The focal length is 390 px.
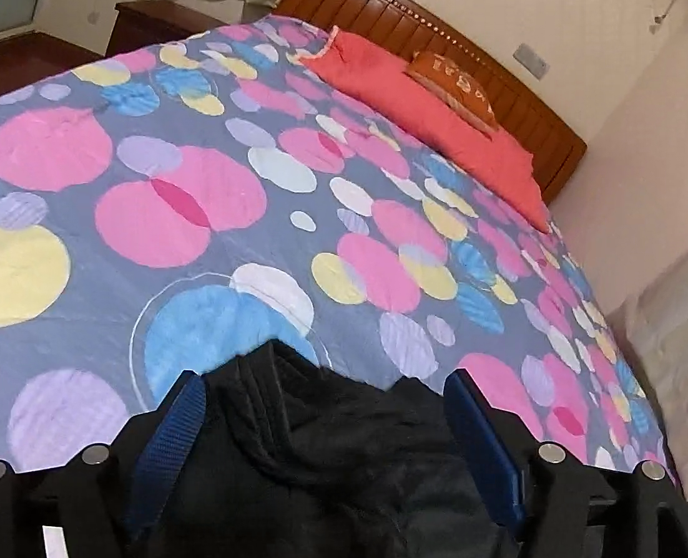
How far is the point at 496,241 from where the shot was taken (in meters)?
0.78

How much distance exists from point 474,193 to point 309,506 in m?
0.90

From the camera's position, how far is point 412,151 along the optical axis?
92.4 cm

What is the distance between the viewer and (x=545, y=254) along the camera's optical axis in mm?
1000

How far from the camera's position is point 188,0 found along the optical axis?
123.1 centimetres

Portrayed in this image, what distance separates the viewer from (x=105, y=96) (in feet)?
1.28

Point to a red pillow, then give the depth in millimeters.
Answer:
[425,125], 1043 millimeters

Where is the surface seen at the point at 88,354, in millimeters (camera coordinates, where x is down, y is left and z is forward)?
(48, 161, 201)

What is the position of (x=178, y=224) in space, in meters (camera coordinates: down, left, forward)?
(-0.050, 0.150, 0.326)

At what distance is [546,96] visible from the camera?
1.39 meters

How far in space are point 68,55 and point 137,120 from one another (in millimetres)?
1747

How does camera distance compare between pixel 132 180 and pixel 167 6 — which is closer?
pixel 132 180

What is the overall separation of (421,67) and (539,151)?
743 millimetres

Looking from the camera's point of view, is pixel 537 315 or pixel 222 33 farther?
pixel 222 33

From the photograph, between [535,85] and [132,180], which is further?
[535,85]

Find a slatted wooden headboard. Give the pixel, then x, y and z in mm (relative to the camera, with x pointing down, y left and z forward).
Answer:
(388, 9), at (-1041, -185, 1215)

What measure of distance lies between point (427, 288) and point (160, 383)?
14.08 inches

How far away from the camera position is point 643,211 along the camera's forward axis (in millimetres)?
1037

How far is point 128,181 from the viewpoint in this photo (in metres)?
0.32
